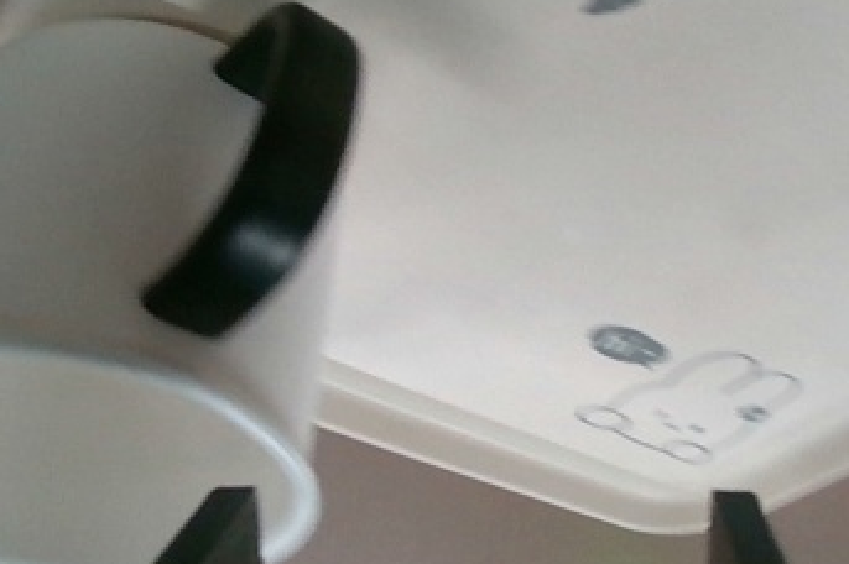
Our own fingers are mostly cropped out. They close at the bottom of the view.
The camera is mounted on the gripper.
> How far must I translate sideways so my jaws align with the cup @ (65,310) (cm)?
6.3 left
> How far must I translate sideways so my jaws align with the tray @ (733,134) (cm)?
5.6 right
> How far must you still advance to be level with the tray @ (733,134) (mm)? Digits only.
74
